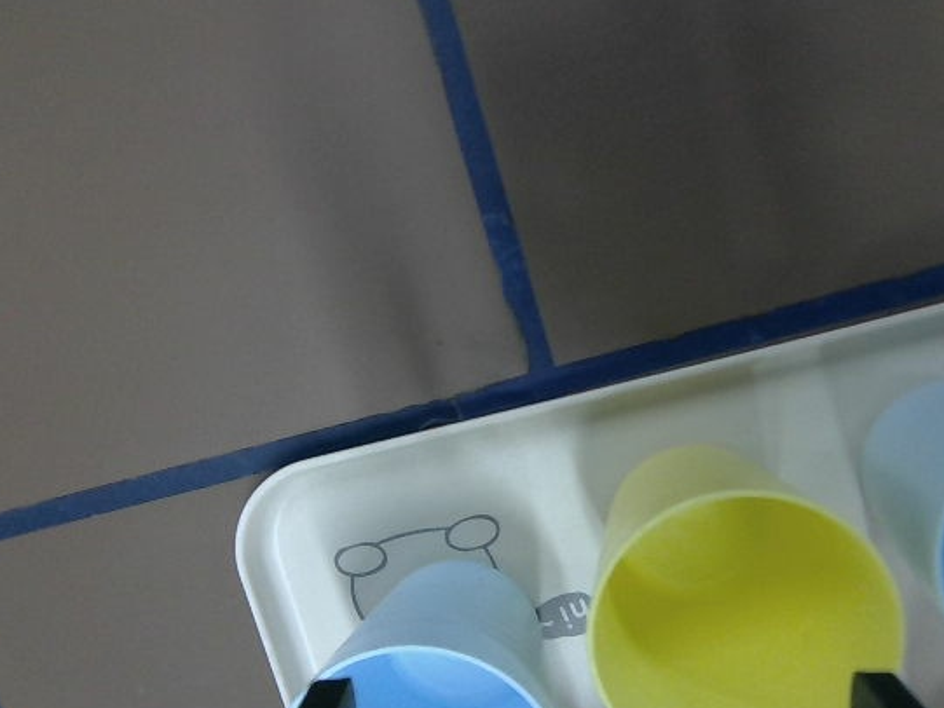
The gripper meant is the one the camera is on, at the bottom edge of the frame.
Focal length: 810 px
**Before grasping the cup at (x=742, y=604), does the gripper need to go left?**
no

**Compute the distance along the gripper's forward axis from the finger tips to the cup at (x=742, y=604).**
about 9.3 centimetres

